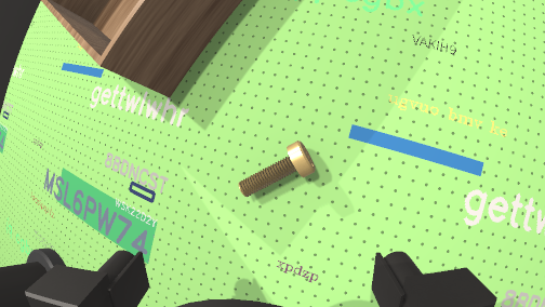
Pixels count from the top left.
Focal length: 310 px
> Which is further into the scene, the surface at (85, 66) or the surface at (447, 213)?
The surface at (85, 66)
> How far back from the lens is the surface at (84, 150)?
11.0in
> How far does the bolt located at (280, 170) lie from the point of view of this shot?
7.7in
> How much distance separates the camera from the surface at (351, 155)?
7.8in
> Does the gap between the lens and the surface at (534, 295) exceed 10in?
No
